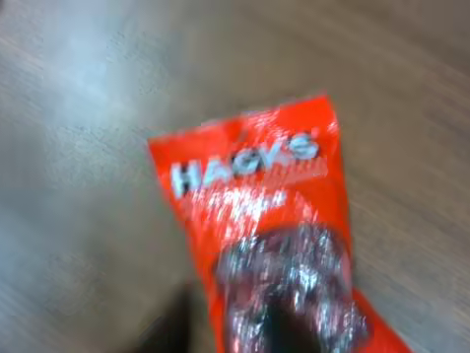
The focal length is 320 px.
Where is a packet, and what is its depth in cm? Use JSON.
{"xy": [250, 176], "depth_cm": 17.3}
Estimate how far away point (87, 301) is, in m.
0.197
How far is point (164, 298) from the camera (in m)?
0.198
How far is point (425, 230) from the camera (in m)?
0.204
